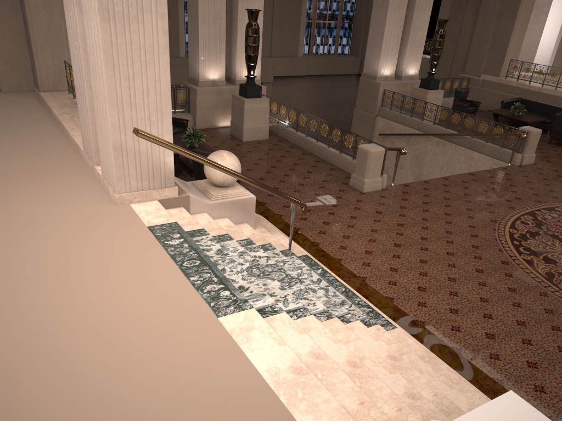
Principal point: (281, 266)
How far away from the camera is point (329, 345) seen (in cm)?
408

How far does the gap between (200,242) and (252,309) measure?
1531 mm

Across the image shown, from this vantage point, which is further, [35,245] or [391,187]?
[391,187]

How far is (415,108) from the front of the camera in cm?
1379

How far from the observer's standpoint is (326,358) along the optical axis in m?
3.75

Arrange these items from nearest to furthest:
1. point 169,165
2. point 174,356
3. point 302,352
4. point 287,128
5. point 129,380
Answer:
1. point 129,380
2. point 174,356
3. point 302,352
4. point 169,165
5. point 287,128

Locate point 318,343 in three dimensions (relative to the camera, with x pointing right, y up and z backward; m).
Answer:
(0.32, -0.66, -4.10)

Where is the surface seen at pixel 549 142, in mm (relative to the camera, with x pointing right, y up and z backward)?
(7567, 3495, -13648)

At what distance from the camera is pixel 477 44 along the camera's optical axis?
55.1 ft

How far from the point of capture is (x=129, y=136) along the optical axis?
530 cm

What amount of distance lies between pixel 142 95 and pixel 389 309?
3.72 metres

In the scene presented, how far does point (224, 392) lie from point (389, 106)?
13.8 m

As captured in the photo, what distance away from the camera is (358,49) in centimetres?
2187

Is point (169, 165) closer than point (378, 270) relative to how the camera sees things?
Yes

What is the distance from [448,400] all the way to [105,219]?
3872 mm

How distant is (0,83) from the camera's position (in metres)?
9.87

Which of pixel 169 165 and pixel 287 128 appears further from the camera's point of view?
pixel 287 128

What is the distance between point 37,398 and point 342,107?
2238cm

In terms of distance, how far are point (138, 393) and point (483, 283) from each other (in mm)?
5060

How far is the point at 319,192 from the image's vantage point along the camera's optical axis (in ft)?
29.7

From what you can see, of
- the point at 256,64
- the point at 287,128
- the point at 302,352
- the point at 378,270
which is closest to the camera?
the point at 302,352

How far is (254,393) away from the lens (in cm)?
318

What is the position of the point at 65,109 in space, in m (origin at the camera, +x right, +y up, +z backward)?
(-3.85, 2.79, -8.63)
